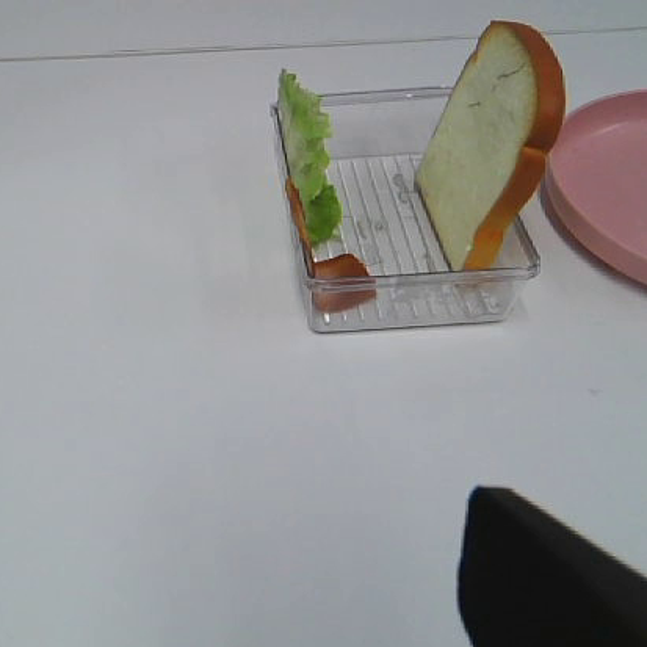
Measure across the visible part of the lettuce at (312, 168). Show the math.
True span ~ 10.1 cm
Edges: (299, 83), (323, 240)
Span in the image = sqrt((323 - 299)**2 + (240 - 83)**2) = 159 px
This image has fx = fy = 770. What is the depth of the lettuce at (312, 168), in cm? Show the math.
Distance = focal length * true span / span in the image = 770 * 10.1 / 159 = 48.9 cm
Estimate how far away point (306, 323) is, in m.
0.481
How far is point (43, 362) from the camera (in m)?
0.464
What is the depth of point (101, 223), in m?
0.547
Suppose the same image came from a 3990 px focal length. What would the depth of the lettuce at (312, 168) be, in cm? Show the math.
Distance = focal length * true span / span in the image = 3990 * 10.1 / 159 = 253.5 cm
